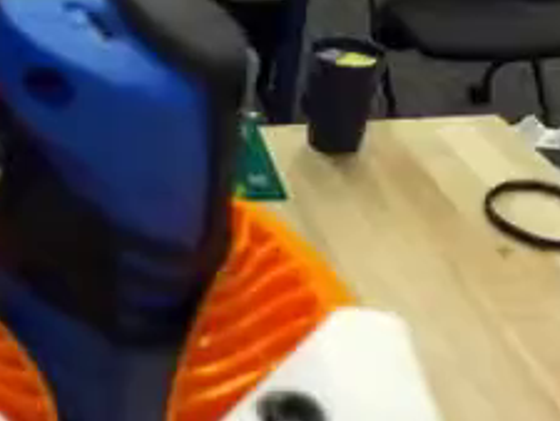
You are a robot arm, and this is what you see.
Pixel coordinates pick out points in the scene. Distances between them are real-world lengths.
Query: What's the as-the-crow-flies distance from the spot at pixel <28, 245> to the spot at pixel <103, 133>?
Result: 25 millimetres.
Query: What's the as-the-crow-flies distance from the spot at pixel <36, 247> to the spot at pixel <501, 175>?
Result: 841 millimetres.
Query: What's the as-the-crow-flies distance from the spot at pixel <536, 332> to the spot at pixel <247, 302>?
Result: 643 millimetres.
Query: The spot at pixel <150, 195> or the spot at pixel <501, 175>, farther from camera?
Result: The spot at pixel <501, 175>.
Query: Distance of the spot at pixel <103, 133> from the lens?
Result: 125 millimetres.
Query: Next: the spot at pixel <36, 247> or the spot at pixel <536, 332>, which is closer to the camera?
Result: The spot at pixel <36, 247>.
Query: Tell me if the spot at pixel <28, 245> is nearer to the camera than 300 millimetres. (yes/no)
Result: Yes.
